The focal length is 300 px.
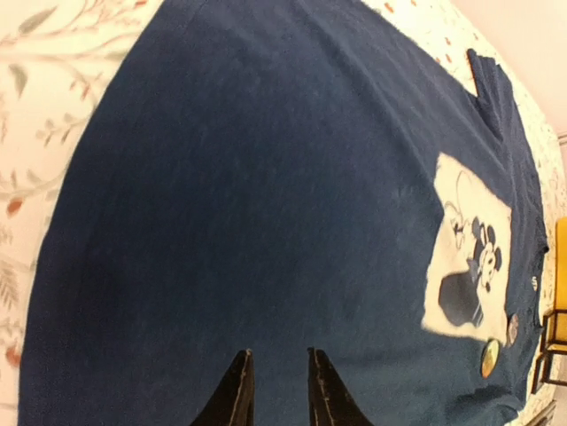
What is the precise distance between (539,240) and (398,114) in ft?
1.223

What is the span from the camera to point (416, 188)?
233 millimetres

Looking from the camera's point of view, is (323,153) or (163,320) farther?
(323,153)

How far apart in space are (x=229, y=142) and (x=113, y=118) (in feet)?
0.222

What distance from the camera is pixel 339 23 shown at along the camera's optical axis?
22.8 cm

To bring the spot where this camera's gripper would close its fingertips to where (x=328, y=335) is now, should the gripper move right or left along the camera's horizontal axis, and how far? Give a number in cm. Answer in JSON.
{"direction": "right", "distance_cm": 2.9}

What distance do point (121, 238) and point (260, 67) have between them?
0.449ft

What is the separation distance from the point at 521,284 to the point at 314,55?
1.281ft

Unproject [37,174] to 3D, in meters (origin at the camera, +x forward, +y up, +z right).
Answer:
(0.122, 0.018, -0.127)

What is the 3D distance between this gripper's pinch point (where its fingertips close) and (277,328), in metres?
0.073

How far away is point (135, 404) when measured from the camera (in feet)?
0.402

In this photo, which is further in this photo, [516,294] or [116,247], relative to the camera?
[516,294]

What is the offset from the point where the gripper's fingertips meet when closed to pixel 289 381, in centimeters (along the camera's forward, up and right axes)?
(6.8, -5.2, 0.5)

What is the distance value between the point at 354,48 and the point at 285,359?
24.3 centimetres

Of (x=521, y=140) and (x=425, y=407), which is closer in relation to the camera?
(x=425, y=407)

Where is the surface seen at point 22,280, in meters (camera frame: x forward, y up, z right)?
(0.111, -0.036, -0.131)

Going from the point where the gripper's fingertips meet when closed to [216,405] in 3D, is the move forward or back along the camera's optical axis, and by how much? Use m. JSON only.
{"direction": "back", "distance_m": 0.032}

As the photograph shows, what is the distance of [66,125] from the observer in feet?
0.431

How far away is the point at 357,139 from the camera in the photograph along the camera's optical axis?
211mm

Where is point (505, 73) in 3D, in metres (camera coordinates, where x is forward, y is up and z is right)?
(0.408, 0.247, 0.410)

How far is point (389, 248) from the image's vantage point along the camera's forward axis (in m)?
0.210

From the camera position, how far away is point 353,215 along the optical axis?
0.199 m

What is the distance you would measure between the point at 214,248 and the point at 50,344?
0.104 metres

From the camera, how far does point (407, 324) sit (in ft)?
0.688

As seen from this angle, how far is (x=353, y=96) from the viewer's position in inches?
8.55

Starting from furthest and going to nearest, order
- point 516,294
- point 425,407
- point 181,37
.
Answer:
point 516,294, point 425,407, point 181,37

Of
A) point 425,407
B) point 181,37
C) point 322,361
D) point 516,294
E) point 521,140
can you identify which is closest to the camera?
point 322,361
